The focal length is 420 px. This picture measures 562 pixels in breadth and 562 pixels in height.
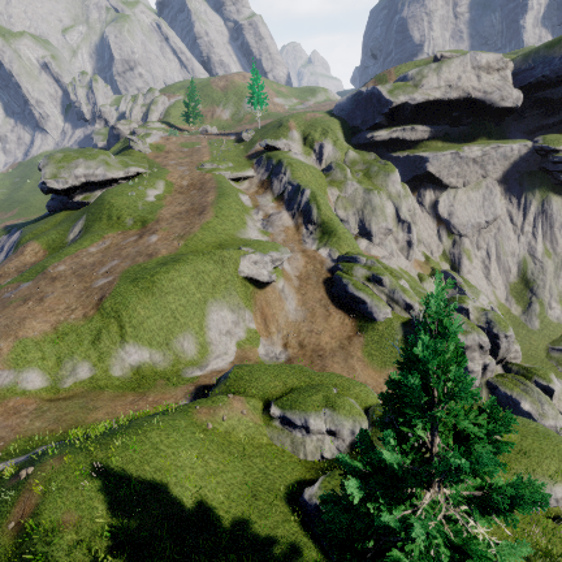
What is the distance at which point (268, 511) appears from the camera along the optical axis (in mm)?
18250

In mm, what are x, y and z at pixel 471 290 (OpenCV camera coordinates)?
(24428, 1151, 54672)

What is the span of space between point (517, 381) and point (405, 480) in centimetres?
2743

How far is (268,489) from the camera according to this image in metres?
19.4

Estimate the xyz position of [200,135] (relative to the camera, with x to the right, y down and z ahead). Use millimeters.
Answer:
(-14407, -25964, 72813)

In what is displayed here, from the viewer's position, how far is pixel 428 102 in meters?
61.1

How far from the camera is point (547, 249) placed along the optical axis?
62.9 metres

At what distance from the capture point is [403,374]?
9.42 meters

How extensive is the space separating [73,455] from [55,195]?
47.7 m

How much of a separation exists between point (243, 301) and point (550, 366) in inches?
1728

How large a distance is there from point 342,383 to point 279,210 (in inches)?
1157

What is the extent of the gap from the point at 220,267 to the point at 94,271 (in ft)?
36.9

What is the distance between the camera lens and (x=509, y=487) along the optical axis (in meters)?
9.22

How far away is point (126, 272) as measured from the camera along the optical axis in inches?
1348

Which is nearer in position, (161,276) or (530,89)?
(161,276)

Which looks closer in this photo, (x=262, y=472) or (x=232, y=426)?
(x=262, y=472)

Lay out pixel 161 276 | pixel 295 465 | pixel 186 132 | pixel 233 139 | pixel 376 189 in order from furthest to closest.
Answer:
pixel 186 132
pixel 233 139
pixel 376 189
pixel 161 276
pixel 295 465

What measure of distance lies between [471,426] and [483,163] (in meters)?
63.3

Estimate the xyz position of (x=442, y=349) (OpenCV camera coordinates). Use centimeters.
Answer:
(339, 142, 897)

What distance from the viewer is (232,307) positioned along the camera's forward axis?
34.6m

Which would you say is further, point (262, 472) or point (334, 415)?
point (334, 415)

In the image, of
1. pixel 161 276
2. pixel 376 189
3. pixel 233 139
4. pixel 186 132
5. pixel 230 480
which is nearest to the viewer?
pixel 230 480

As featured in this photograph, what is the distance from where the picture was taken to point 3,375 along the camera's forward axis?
88.3 feet
